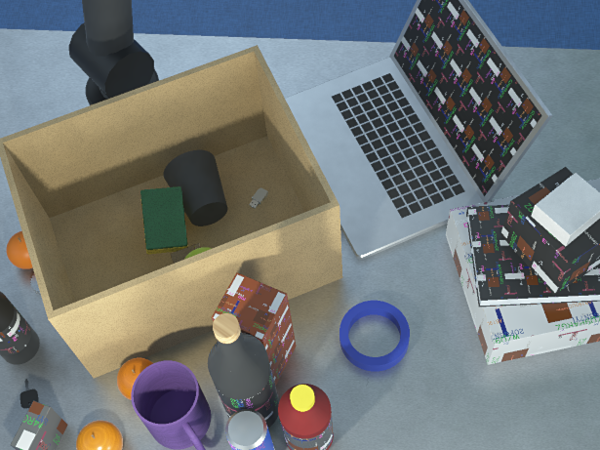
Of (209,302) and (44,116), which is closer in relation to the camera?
(209,302)

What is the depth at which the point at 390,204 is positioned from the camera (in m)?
1.417

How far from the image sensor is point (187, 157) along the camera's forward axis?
1391 mm

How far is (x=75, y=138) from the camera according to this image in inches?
51.88

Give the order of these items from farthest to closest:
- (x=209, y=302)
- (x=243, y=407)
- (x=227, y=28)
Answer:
(x=227, y=28)
(x=209, y=302)
(x=243, y=407)

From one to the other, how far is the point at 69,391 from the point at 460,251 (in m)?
0.607

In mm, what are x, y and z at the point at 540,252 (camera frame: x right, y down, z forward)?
(318, 36, 1196)

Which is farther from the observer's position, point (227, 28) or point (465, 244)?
point (227, 28)

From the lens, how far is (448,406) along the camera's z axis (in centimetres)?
126.7

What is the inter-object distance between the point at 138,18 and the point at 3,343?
4.677ft

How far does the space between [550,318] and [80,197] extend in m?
0.746

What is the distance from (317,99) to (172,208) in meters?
0.342

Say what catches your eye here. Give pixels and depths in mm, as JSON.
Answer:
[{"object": "laptop", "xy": [420, 126], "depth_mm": 1485}, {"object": "box", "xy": [261, 317], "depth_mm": 1147}, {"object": "key", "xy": [28, 396], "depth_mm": 1307}]

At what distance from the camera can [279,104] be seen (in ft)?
4.198

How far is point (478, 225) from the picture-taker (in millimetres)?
1287

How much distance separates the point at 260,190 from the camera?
4.738ft

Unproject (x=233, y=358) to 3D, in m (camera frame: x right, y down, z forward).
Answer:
(-0.079, 0.159, 1.068)

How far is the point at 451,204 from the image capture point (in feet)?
4.629
